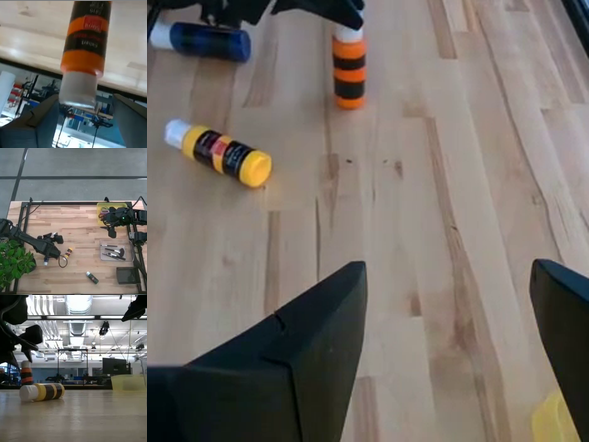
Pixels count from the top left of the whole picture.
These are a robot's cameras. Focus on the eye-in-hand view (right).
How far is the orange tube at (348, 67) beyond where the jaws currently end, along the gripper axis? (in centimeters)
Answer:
about 33.4 cm
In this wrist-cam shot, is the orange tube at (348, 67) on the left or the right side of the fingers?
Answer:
left
